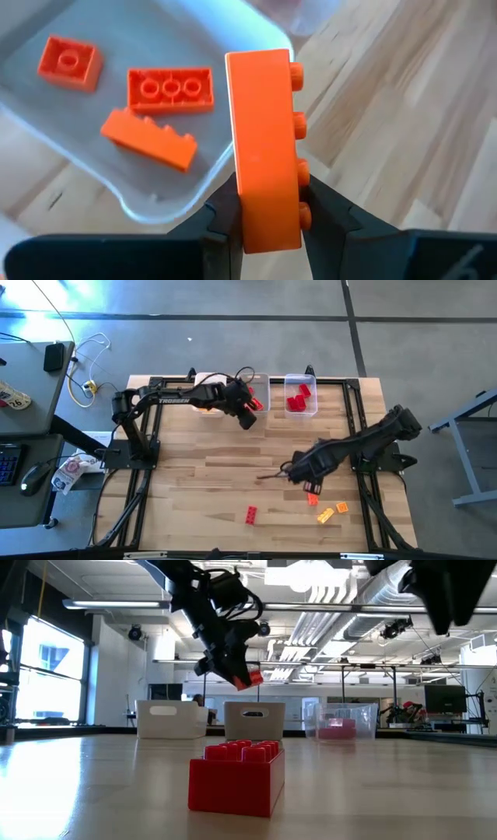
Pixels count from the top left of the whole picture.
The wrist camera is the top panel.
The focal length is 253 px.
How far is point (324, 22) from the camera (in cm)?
26.7
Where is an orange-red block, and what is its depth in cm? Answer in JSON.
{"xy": [264, 148], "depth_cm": 8.3}
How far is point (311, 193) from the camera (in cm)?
9.0
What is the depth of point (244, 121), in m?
0.082
